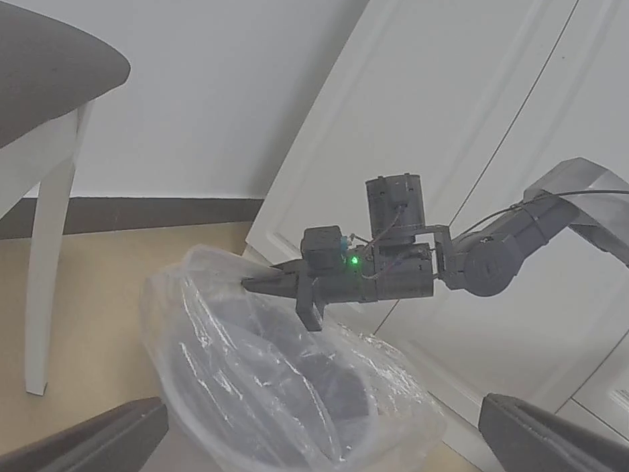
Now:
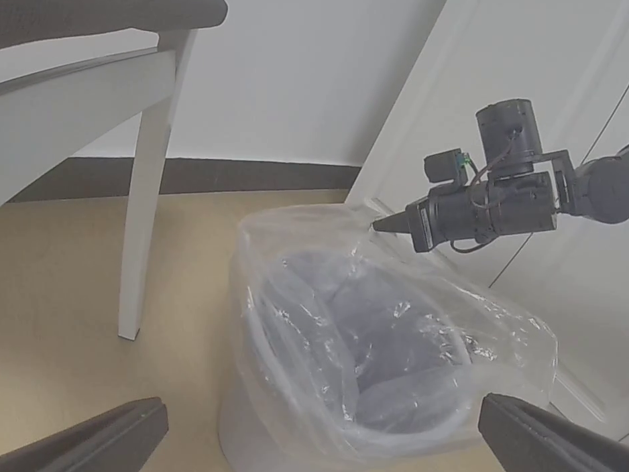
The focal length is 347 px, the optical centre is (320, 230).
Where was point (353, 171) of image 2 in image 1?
[255, 204]
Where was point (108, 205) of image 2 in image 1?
[7, 248]
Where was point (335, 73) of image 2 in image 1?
[237, 110]
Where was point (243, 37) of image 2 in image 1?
[143, 77]
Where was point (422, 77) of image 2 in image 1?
[320, 118]
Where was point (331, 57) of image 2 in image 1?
[234, 95]
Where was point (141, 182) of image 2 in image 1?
[44, 238]
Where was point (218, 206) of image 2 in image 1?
[120, 246]
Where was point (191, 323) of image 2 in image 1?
[99, 373]
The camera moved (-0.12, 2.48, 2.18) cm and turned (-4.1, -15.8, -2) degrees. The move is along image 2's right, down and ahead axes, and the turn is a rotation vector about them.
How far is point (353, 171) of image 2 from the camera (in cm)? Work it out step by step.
In image 1: (255, 204)
Lens distortion: small
With the camera's turn undone = (255, 204) rotated by (4.1, 15.8, 2) degrees = (353, 179)
Parallax in y = 179 - 171 = 8 px, too small to triangulate
Depth ≈ 116.8 cm
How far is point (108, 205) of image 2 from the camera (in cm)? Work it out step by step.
In image 1: (7, 248)
Lens distortion: too large to triangulate
Depth ≈ 64.3 cm
